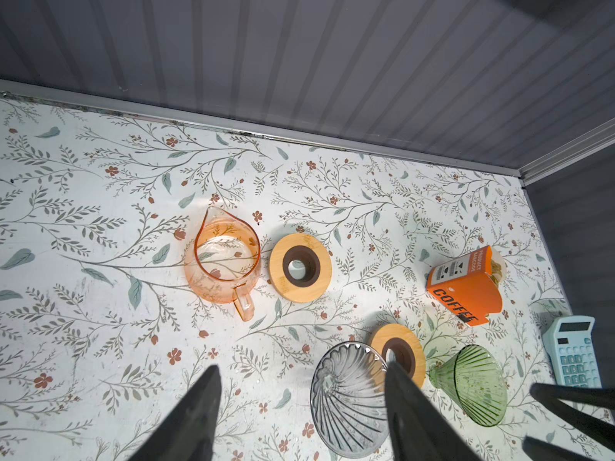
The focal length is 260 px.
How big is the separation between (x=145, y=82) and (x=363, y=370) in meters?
0.52

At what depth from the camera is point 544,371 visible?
0.52 m

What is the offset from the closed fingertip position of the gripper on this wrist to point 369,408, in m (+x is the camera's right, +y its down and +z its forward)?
(0.080, 0.156, 0.230)

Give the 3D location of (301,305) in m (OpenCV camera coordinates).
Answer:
(-0.010, 0.107, 0.398)

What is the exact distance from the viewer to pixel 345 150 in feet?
1.75

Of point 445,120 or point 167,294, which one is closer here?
point 167,294

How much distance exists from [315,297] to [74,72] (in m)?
0.48

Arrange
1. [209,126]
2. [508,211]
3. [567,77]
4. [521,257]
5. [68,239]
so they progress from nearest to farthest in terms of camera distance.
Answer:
1. [68,239]
2. [209,126]
3. [567,77]
4. [521,257]
5. [508,211]

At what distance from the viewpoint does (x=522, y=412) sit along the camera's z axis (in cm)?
47.2

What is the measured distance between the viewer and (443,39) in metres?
0.39

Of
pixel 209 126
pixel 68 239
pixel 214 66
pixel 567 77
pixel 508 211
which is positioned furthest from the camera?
pixel 508 211

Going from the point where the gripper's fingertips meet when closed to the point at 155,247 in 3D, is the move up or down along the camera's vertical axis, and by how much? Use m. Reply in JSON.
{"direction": "up", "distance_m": 0.028}

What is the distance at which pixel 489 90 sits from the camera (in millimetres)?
486

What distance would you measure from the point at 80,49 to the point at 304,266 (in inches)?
16.74

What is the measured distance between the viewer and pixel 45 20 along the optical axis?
1.033 feet

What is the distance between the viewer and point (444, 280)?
452mm

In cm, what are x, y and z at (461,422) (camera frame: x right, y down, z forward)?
(25.1, 29.2, 42.7)

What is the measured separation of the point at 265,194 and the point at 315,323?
21.1cm

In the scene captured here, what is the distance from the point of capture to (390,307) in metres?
0.45

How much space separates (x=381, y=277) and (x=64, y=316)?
1.470 feet

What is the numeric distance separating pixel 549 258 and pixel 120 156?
926 millimetres

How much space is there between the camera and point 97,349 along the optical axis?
0.973 feet

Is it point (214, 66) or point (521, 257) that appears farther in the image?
point (521, 257)

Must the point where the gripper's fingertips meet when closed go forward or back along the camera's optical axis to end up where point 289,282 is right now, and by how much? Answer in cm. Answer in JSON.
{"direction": "forward", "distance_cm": 28.1}

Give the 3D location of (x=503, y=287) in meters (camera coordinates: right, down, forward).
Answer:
(0.415, 0.113, 0.559)

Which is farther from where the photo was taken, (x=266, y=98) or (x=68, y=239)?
(x=266, y=98)

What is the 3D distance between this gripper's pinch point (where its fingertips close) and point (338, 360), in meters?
0.27
